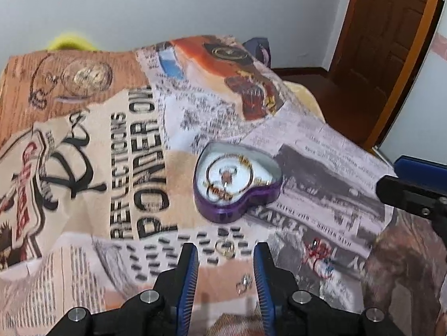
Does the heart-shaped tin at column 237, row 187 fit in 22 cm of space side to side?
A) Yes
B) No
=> A
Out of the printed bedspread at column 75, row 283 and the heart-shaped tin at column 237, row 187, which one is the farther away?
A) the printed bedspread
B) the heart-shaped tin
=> B
